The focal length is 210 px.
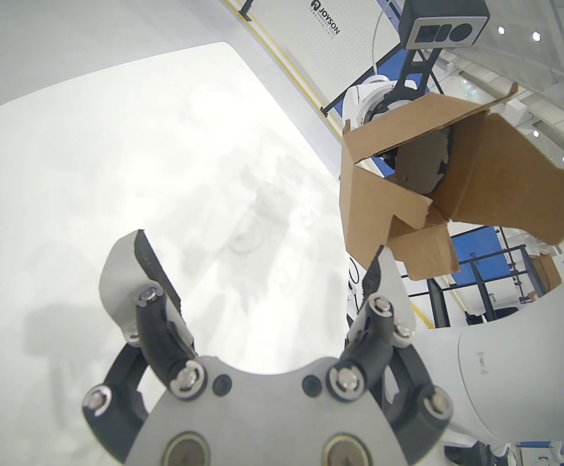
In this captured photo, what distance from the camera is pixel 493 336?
0.354m

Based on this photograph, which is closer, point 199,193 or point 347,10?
point 199,193

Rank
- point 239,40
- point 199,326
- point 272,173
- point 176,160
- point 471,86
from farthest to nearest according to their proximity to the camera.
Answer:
point 471,86
point 239,40
point 272,173
point 176,160
point 199,326

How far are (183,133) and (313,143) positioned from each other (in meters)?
2.190

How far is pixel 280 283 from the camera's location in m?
0.361

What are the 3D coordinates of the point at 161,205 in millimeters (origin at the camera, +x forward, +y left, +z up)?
(260, 135, 38)

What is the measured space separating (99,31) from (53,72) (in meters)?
0.446

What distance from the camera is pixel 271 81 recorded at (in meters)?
2.108

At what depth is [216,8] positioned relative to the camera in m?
1.919

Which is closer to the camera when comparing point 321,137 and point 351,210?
point 351,210

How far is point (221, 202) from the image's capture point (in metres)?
0.329

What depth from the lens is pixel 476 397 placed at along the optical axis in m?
0.325

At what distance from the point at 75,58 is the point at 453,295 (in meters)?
5.351

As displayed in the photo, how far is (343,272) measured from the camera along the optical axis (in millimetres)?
527

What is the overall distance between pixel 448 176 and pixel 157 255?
280 millimetres

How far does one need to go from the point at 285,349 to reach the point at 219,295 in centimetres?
13.8

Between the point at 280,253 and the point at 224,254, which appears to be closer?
the point at 224,254

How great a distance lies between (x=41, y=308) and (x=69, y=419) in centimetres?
9.0

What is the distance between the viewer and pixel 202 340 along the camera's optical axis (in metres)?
0.238

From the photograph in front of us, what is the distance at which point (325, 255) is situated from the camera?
1.627 feet

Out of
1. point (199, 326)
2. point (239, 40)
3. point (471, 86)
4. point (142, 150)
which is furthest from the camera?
point (471, 86)

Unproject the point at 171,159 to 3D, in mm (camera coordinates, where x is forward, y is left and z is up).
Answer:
(291, 138, 108)

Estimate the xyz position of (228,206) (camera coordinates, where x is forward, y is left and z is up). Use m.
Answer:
(0.337, 0.066, 0.048)
